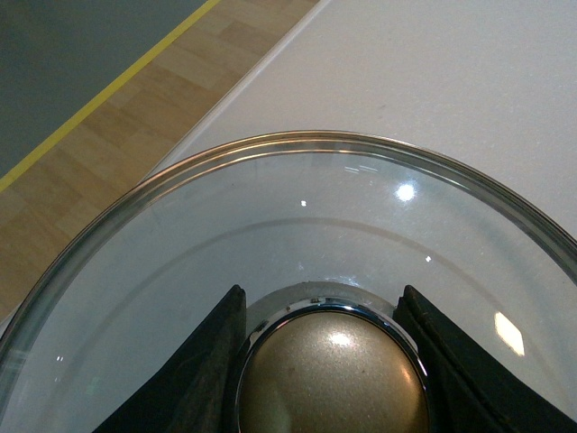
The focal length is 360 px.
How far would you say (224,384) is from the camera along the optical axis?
0.074m

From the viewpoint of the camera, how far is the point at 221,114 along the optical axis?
0.246m

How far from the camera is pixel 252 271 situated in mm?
179

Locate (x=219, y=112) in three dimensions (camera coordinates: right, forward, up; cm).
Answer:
(-4.7, 24.7, 7.5)

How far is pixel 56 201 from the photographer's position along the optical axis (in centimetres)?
113.6

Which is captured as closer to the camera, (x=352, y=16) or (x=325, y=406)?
(x=325, y=406)

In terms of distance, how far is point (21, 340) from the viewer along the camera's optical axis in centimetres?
13.4

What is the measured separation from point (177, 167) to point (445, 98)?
17.6 centimetres

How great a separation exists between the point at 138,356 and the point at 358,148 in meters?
0.144

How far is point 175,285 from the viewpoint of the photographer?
17.6 centimetres

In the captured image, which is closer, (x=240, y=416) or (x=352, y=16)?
(x=240, y=416)

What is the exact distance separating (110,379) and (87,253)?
58mm

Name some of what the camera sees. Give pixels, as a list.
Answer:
- glass lid [297, 230]

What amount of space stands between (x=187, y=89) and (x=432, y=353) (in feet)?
4.629

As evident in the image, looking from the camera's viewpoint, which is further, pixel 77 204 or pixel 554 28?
pixel 77 204

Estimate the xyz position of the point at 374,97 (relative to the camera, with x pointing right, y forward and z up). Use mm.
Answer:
(58, 239, 82)

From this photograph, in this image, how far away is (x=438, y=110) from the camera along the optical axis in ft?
0.752

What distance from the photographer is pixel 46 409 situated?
0.455 ft
